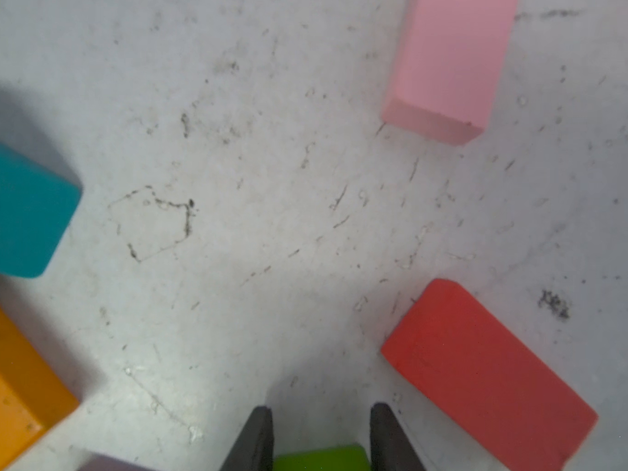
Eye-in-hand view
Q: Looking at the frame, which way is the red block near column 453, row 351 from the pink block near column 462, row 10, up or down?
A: Down
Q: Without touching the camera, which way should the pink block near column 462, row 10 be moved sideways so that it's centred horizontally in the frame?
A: Left
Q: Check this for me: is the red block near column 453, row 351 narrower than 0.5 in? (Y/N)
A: N
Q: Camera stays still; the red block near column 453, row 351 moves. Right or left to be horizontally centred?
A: Left
